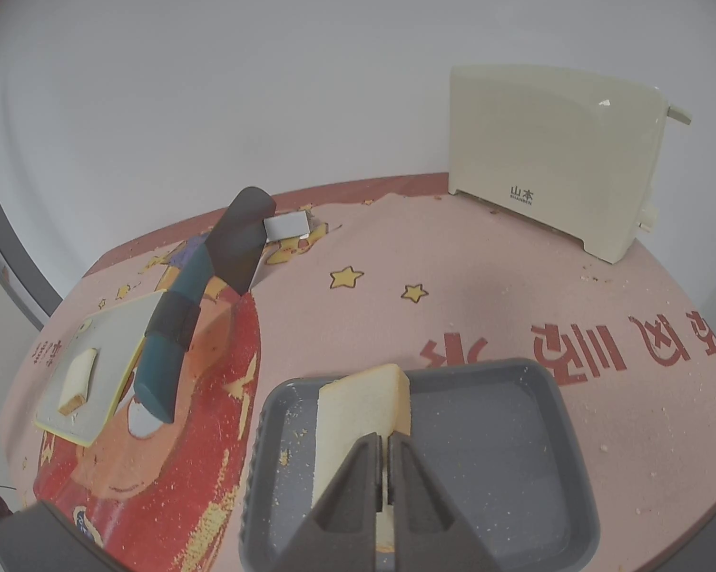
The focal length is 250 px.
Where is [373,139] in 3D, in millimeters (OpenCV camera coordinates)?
(19, -231, 362)

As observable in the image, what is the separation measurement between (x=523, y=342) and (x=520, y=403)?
4.5 cm

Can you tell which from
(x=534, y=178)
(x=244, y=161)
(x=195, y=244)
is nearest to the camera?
(x=534, y=178)

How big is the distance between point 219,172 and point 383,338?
463mm

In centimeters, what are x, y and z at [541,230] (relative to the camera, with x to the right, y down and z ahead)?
(19.0, -6.3, 21.7)

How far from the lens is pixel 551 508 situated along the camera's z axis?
6.1cm

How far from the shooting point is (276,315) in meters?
0.199

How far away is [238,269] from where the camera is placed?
225mm

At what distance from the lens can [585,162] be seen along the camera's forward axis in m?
0.146

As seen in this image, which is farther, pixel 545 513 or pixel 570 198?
pixel 570 198

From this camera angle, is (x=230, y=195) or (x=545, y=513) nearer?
(x=545, y=513)

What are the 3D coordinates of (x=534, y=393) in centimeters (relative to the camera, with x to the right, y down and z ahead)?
(9.2, 5.5, 10.3)

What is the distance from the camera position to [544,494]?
0.067 m

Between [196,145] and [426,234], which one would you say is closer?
[426,234]

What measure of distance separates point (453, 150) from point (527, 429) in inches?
11.81

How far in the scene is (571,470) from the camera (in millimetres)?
67

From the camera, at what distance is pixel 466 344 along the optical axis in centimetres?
14.3

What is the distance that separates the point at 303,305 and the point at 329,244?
8.3 centimetres

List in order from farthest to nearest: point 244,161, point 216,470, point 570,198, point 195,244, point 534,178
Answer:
point 244,161
point 195,244
point 534,178
point 570,198
point 216,470

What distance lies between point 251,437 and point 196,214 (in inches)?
20.77

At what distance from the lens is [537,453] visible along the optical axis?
0.268 ft

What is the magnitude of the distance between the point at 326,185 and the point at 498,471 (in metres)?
0.440

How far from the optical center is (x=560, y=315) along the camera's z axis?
14.0 cm
